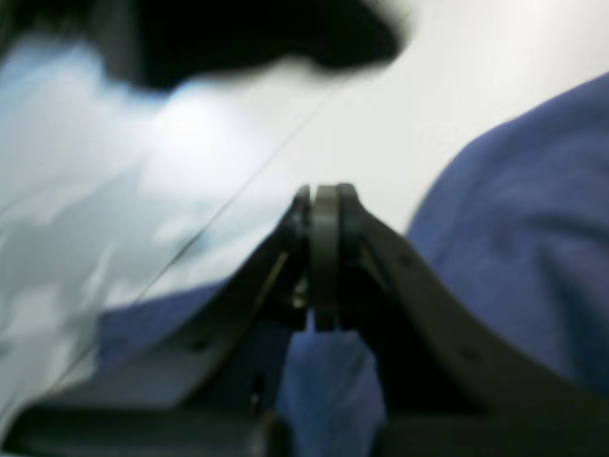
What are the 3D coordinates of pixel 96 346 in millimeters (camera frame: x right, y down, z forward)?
(-128, 73, 224)

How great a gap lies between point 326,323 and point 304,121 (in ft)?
0.678

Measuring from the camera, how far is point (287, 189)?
0.242 meters

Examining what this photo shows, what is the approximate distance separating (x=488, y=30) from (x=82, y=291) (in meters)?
0.363

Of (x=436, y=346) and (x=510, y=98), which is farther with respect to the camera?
(x=510, y=98)

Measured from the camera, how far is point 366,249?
0.087 meters

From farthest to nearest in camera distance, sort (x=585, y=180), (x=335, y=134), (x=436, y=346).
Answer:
(x=335, y=134)
(x=585, y=180)
(x=436, y=346)

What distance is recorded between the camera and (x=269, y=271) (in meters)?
0.080

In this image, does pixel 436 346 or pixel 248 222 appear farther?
pixel 248 222

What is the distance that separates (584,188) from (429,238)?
0.091 meters

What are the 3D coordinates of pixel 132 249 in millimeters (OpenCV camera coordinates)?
(-122, 15, 257)

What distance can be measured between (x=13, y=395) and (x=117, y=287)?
0.083 m

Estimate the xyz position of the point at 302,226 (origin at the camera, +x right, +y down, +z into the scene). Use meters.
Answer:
(0.000, 0.000, 0.096)

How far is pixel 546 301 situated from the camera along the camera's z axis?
6.31 inches

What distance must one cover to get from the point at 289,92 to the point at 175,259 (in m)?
0.165

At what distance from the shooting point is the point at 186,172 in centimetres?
28.4

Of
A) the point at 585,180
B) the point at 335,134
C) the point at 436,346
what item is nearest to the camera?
the point at 436,346

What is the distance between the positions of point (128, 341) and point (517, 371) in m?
0.222

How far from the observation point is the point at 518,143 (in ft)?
0.672

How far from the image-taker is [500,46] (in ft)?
0.839

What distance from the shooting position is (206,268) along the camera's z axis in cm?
23.0

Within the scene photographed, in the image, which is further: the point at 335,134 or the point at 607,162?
the point at 335,134

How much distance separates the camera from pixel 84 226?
0.934ft
